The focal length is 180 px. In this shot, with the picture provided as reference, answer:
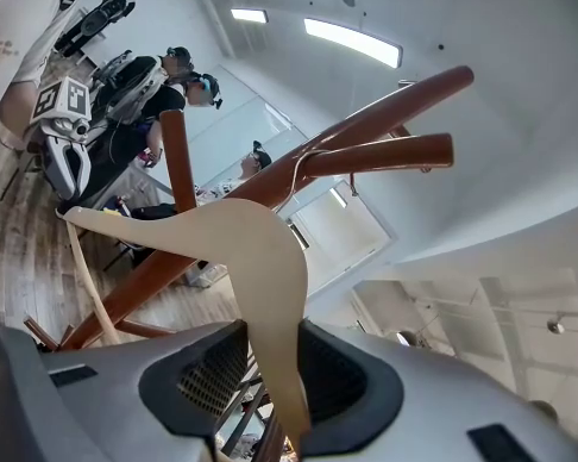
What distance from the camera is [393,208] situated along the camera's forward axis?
6.711ft

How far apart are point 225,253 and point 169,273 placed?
7.3 cm

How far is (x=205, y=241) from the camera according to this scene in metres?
0.11

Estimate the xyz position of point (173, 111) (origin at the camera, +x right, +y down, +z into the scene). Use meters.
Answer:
(-0.076, -0.081, 0.093)

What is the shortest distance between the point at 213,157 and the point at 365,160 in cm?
322.5

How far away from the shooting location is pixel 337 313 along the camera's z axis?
4599mm

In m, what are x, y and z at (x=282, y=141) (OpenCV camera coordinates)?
(-0.088, -1.423, 2.677)

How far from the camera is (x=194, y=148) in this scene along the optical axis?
2833mm

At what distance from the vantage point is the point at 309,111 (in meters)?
2.51

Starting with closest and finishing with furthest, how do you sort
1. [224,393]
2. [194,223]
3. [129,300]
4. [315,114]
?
[224,393] < [194,223] < [129,300] < [315,114]

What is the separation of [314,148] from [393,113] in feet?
0.29

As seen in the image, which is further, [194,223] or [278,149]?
[278,149]

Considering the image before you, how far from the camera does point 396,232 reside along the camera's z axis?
195.2cm

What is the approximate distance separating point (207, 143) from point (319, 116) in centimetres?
195.7

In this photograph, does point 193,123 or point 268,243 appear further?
point 193,123

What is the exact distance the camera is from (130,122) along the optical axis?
2.600 feet

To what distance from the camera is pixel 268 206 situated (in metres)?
0.14
